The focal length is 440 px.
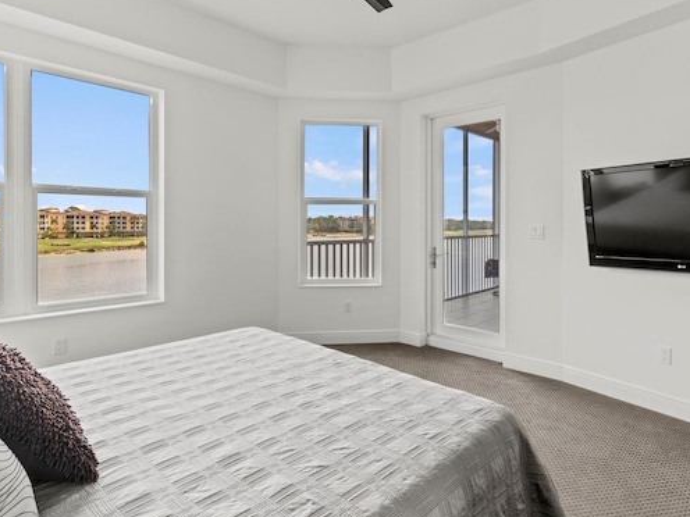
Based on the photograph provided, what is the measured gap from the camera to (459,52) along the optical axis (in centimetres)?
368

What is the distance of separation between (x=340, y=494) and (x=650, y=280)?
281 cm

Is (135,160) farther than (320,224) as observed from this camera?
No

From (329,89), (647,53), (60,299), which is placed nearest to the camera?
(647,53)

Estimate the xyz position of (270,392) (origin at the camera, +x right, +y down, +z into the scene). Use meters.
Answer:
(-0.28, 0.50, 1.68)

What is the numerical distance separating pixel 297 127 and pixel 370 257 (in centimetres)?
155

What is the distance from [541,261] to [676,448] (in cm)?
160

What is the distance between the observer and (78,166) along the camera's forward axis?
341 cm

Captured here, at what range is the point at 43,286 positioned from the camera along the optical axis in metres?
3.28

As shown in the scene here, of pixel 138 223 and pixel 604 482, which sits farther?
pixel 138 223

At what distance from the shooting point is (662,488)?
1.98 metres

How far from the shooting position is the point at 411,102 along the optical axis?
4.42m

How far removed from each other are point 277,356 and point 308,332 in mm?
2523

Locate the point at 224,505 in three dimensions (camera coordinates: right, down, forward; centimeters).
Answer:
(-28, 57, 104)

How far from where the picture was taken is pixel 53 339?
321 centimetres

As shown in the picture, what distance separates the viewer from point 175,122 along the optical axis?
3.79m

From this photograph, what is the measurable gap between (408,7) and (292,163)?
6.02 feet

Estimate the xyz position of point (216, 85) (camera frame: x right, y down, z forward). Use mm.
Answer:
(-1156, -1571, 4034)

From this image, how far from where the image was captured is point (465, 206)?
13.9 feet

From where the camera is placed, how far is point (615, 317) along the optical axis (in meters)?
3.08

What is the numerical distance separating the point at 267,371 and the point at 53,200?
8.02 ft

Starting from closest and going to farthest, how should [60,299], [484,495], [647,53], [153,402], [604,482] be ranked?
[484,495] < [153,402] < [604,482] < [647,53] < [60,299]

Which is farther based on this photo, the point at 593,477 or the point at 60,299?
the point at 60,299
